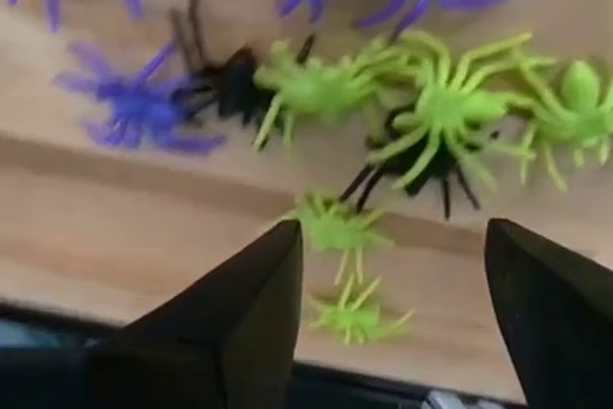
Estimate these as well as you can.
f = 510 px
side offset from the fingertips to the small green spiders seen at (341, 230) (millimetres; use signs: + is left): 14
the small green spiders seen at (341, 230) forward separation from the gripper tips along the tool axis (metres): 0.014
